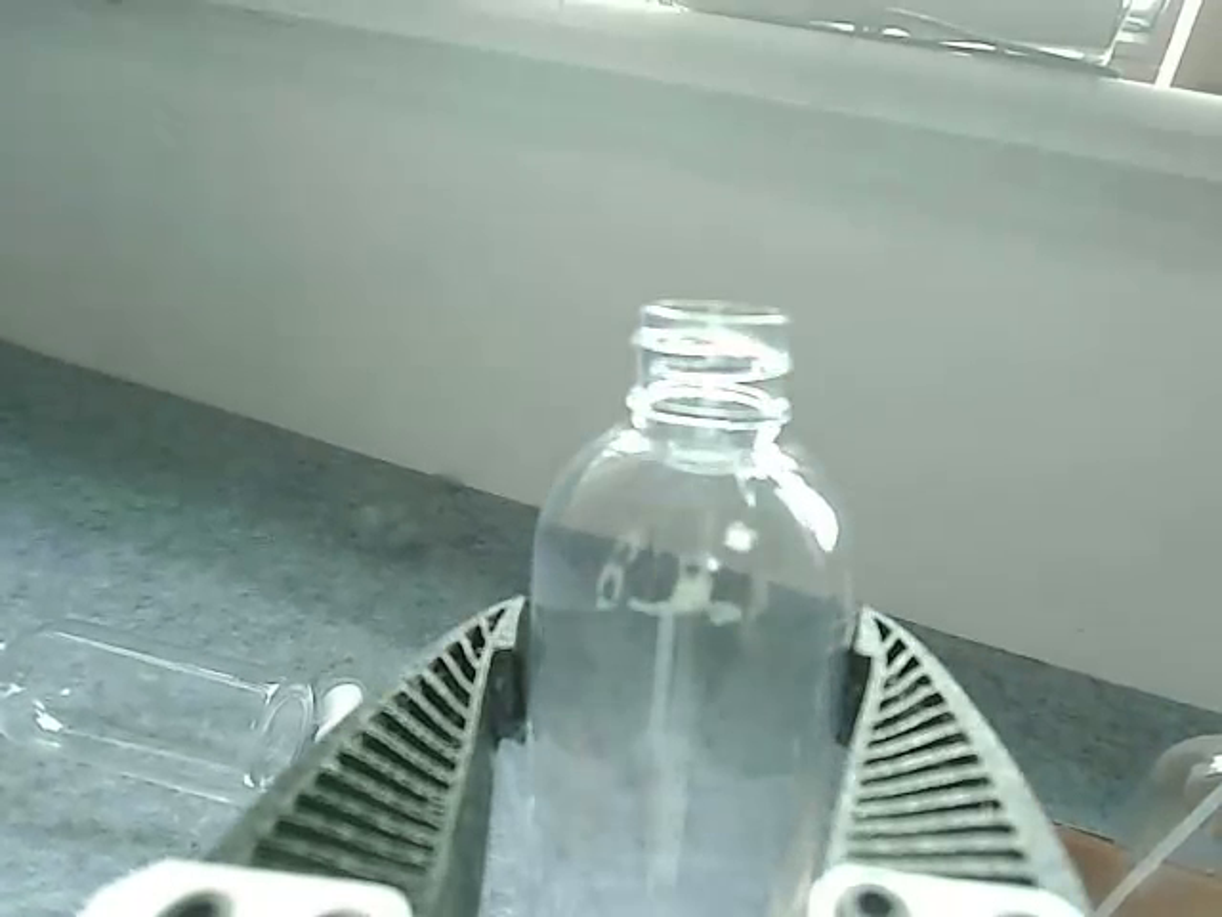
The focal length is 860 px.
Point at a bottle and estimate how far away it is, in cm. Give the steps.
Location: (694, 619)
Edges: (532, 607), (853, 614)
Size in the image = sqrt((853 - 532)**2 + (614 - 607)**2) = 321 px
Physical size ~ 4.3 cm
Distance from the camera = focal length * physical size / size in the image = 860 * 4.3 / 321 = 11.5 cm
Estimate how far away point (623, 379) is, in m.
0.47
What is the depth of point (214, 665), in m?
0.34
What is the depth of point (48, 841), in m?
0.25
